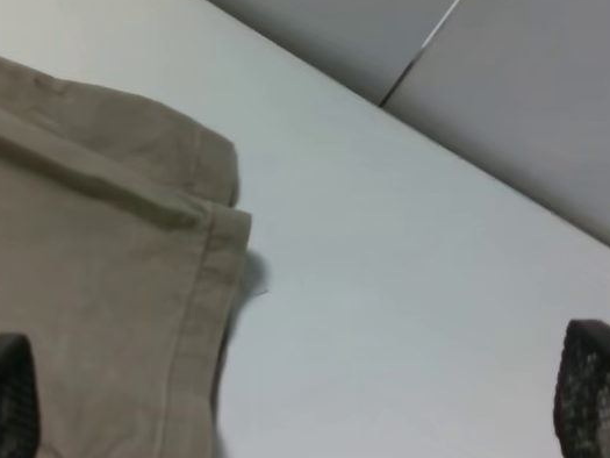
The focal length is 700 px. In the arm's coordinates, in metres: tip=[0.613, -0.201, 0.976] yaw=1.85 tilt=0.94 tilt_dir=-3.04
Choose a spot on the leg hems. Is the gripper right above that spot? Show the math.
Leg hems: pixel (205, 267)
Where the gripper would land: below the picture
Error right in the picture ≈ 0.016 m
Error up in the picture ≈ 0.124 m
Picture right, in the arm's axes = (cos(yaw), sin(yaw)) = (cos(1.85), sin(1.85)) = (-0.276, 0.961)
Picture up, in the arm's axes = (-sin(yaw), cos(yaw)) = (-0.961, -0.276)
Move = error right * picture right + error up * picture up = 0.016 * (-0.276, 0.961) + 0.124 * (-0.961, -0.276) = (-0.124, -0.019) m
Target = tip + move = (0.613, -0.201) + (-0.124, -0.019) = (0.489, -0.220) m
Length of the move = sqrt((-0.124)^2 + (-0.019)^2) = 0.125 m
Lined up (within 0.02 m)? 0.125 >= 0.02, so no
